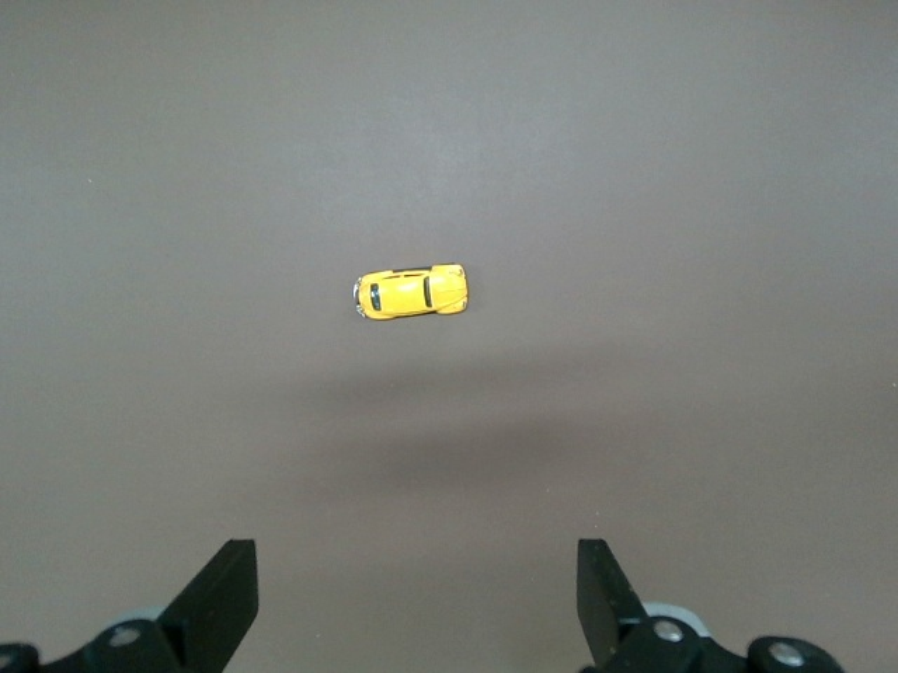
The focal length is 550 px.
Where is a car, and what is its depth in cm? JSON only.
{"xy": [407, 292], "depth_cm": 51.7}
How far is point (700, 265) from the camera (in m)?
0.543
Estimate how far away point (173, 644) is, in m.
0.111
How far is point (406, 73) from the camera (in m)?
0.509
